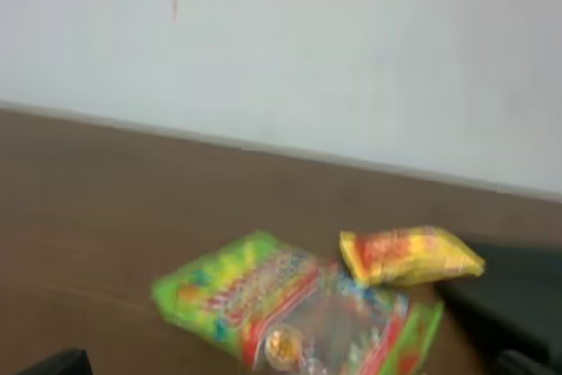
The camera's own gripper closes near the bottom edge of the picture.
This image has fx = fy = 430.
What's the fingertip-to-target distance if the target is the small orange-yellow packet (centimeters)?
=> Approximately 31.6 centimetres.
